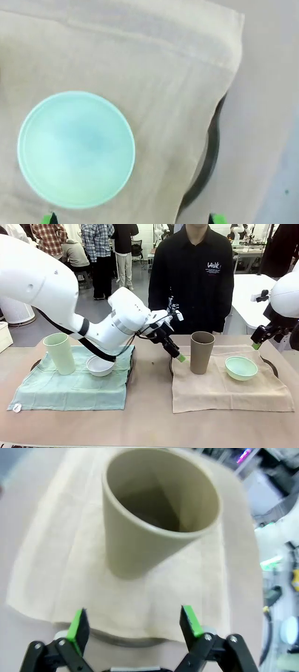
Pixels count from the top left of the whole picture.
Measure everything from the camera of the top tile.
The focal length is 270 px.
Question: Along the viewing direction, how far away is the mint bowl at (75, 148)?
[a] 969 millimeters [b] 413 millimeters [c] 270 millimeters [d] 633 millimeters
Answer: [c]

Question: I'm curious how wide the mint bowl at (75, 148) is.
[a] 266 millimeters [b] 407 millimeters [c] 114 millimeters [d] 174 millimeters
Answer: [c]

